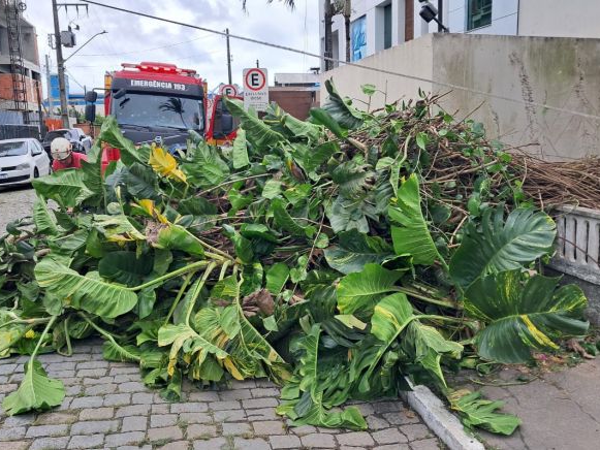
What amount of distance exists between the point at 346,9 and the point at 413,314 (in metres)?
15.7

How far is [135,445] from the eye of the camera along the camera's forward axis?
127 inches

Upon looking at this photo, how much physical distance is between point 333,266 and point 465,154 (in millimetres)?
1831

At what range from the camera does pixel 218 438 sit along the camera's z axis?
10.9ft

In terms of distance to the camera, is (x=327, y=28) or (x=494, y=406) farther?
(x=327, y=28)

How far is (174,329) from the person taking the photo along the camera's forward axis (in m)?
3.96

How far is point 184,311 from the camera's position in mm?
4244

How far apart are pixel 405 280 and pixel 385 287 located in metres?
0.30

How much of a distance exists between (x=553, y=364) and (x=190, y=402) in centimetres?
256

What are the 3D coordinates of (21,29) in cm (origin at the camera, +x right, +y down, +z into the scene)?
(-2238, -1572, 4505)

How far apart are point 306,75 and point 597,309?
50.9 m

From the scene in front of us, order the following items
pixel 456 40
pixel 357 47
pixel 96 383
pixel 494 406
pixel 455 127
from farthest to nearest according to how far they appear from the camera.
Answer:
pixel 357 47
pixel 456 40
pixel 455 127
pixel 96 383
pixel 494 406

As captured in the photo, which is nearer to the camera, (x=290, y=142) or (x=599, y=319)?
(x=599, y=319)

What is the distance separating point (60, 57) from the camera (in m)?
28.9

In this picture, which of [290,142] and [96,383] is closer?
[96,383]

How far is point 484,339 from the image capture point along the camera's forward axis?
3337 mm

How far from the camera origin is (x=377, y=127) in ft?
17.5

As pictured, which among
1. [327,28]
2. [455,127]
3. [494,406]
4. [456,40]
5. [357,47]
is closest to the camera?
[494,406]

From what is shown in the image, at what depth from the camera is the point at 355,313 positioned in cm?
378

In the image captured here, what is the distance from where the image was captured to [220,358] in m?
3.79

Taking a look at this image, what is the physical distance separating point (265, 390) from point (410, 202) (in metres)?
1.68

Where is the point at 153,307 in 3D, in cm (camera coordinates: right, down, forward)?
(-117, 66, 446)

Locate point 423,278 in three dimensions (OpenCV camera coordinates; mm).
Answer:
(941, 403, 4182)
